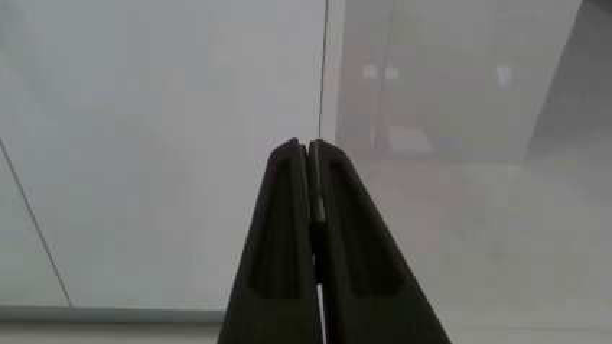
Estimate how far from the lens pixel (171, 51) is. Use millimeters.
469
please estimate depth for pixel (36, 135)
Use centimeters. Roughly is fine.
53
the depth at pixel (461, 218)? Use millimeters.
1060
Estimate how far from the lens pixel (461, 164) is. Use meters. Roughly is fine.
1.21
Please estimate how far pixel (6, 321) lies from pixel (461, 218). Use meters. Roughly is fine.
0.93
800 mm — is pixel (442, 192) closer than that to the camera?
no
